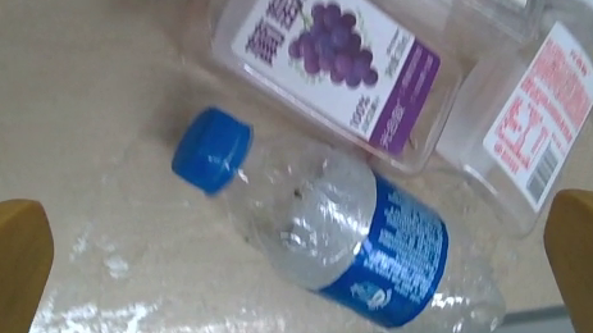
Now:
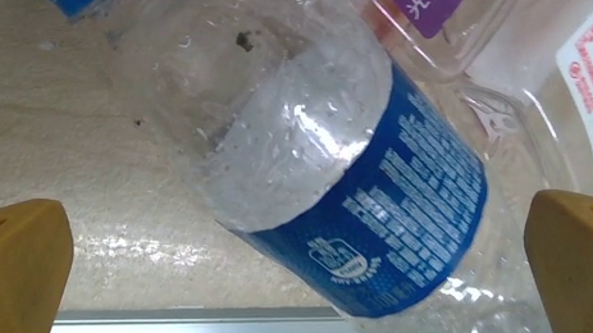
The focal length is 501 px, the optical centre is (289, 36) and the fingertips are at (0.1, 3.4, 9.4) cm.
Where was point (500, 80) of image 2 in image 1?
[452, 162]
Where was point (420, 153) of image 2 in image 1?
[400, 227]
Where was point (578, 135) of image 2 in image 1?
[511, 188]
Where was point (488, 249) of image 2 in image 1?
[454, 273]
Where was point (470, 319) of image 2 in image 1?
[455, 317]
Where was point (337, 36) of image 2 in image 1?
[342, 178]
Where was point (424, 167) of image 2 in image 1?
[404, 235]
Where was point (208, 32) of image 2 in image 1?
[278, 191]
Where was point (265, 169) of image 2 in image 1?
[319, 255]
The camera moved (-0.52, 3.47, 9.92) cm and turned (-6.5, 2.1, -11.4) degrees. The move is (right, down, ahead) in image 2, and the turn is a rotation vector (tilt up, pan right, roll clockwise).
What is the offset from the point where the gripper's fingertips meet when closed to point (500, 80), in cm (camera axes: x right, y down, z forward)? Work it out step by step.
Same point in image 1: (452, 162)
Lens distortion: small
With the camera's turn undone = (452, 162) rotated by (6.5, -2.1, 11.4) degrees = (407, 129)
Parallax in x = 407 - 500 = -93 px
Pixels from centre = 407 - 289 = 118 px
Depth = (focal length · move right - pixels from centre · move ahead) / parallax = (501 · (-0.52) - 118 · 9.92) / (-93) = (-260.52 - 1170.56) / (-93) = -1431.08 / (-93) = 15.4 cm
Right of the camera = (x - centre x) · depth / focal length = (500 - 289) · 15.4 / 501 = 6.5 cm
Down from the camera = (y - centre y) · depth / focal length = (80 - 36) · 15.4 / 501 = 1.4 cm
From the fingertips = (right, down, depth) - fingertips = (6.5, 1.4, 15.4) - (0.1, 3.4, 9.4) = (6.4, -2.0, 6.0) cm
Between the fingers? no
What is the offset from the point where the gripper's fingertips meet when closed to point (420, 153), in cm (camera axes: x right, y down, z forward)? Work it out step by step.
Same point in image 1: (400, 227)
Lens distortion: small
With the camera's turn undone = (400, 227) rotated by (6.5, -2.1, 11.4) degrees = (345, 179)
Parallax in x = 345 - 420 = -75 px
Pixels from centre = 345 - 289 = 56 px
Depth = (focal length · move right - pixels from centre · move ahead) / parallax = (501 · (-0.52) - 56 · 9.92) / (-75) = (-260.52 - 555.52) / (-75) = -816.04 / (-75) = 10.9 cm
Right of the camera = (x - centre x) · depth / focal length = (420 - 289) · 10.9 / 501 = 2.9 cm
Down from the camera = (y - centre y) · depth / focal length = (153 - 36) · 10.9 / 501 = 2.5 cm
From the fingertips = (right, down, depth) - fingertips = (2.9, 2.5, 10.9) - (0.1, 3.4, 9.4) = (2.8, -0.9, 1.5) cm
Between the fingers? no
